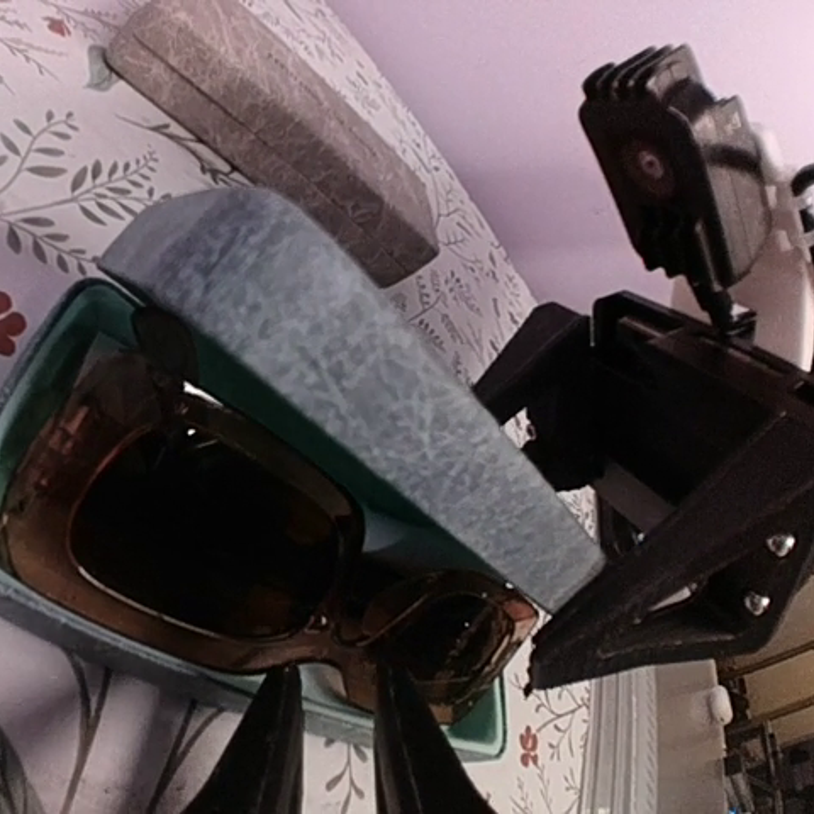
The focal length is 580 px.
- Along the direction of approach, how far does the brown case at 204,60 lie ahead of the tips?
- 14.0 cm
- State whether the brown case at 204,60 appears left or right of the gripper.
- left
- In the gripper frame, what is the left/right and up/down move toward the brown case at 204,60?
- 4.6 cm to the left, 11.8 cm up
